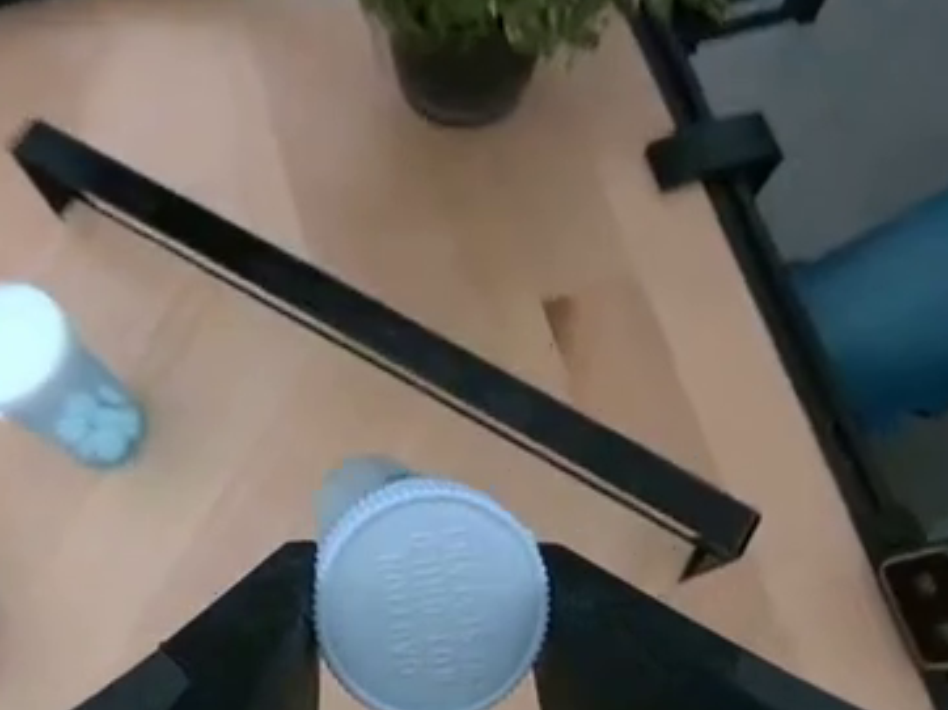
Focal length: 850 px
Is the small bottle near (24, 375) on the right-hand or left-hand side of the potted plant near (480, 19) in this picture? Left.
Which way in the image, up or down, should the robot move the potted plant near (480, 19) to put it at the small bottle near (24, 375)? Down.
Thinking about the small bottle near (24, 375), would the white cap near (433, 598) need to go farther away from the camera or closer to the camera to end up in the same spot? Farther.
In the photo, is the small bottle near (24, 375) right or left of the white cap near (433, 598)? Left.
